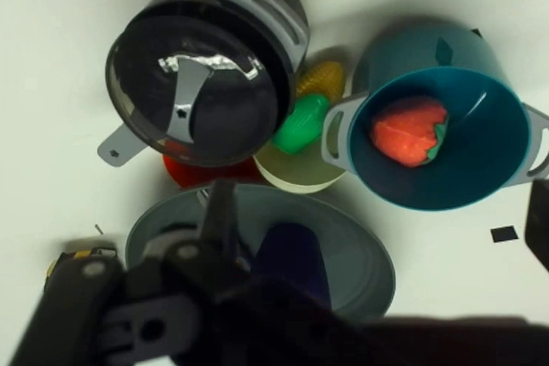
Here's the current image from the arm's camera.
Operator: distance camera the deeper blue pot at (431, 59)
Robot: Approx. 32.5 centimetres
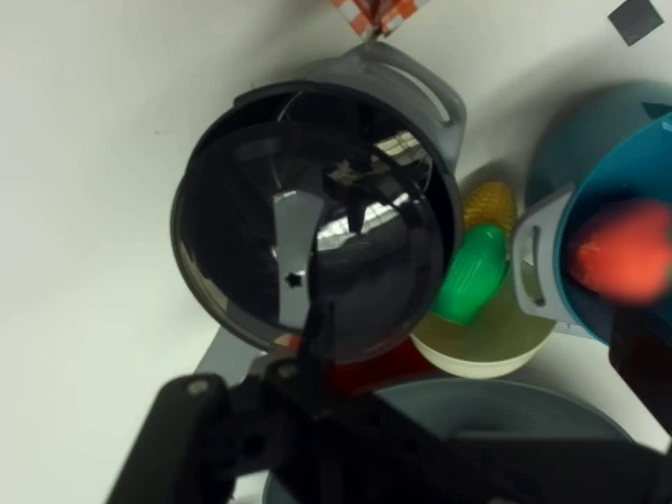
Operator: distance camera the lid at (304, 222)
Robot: Approx. 18.7 centimetres
